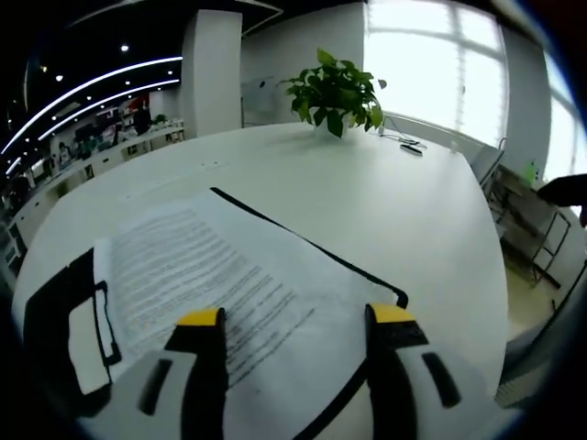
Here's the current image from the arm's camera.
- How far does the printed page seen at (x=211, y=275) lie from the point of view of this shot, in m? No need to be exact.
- roughly 0.15 m
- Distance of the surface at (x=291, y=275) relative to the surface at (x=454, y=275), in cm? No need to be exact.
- roughly 18 cm
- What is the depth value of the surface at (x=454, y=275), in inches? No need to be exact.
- roughly 6 in
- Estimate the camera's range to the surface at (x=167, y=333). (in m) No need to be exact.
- roughly 0.10 m
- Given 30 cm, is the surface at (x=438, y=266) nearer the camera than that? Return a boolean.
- true
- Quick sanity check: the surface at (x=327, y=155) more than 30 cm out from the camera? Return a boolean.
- true
